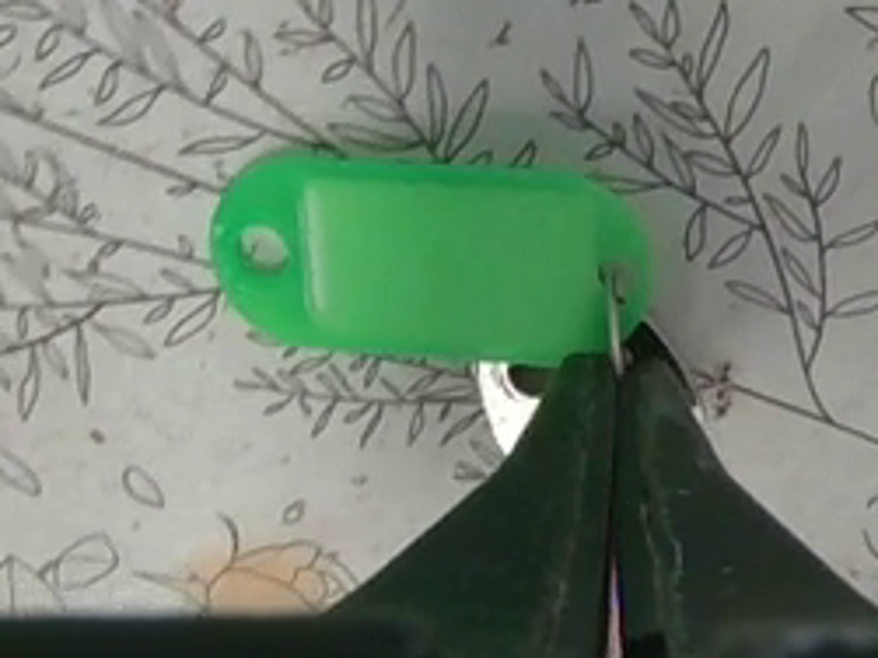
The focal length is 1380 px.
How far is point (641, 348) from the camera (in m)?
0.154
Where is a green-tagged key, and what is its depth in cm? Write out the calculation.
Pixel: (344, 257)
Edges: (210, 247), (650, 276)
Size in pixels = sqrt((650 - 210)^2 + (276 - 247)^2) = 441 px
True size ≈ 4.8 cm
Distance = focal length * true size / size in pixels = 1380 * 4.8 / 441 = 15.0 cm
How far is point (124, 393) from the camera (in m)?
0.160
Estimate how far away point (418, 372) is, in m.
0.157
